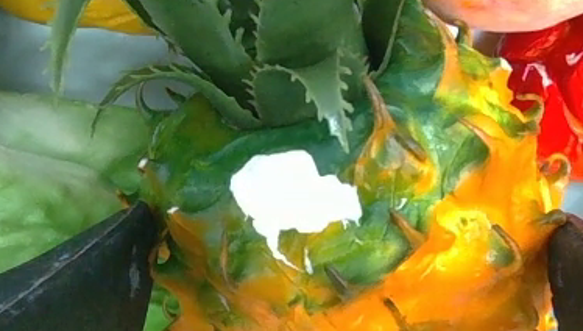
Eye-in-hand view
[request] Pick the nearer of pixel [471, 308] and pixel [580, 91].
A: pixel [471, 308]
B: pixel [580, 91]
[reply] A
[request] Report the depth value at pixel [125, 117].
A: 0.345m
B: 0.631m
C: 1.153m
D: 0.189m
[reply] D
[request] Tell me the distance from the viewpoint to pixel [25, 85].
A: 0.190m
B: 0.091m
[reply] A
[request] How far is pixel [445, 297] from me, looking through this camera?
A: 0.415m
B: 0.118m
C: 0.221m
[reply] B
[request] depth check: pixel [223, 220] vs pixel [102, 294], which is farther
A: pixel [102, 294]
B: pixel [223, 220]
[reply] B
